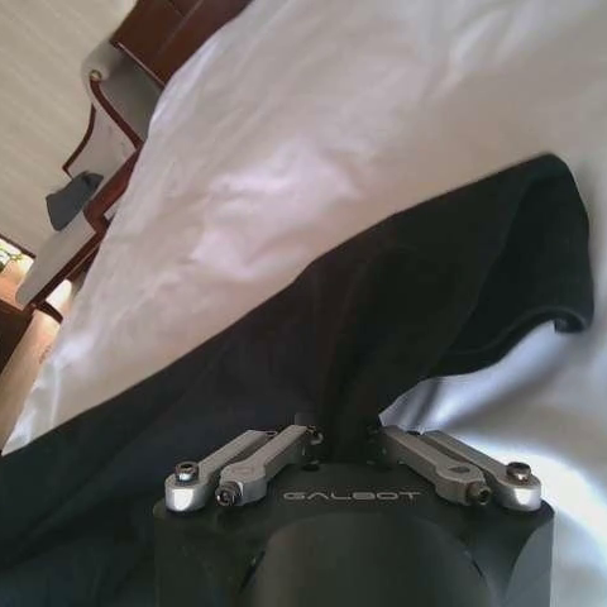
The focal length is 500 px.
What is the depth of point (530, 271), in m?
0.20
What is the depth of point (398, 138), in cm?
37.5
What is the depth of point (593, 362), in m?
0.17
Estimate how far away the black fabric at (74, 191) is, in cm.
362.1
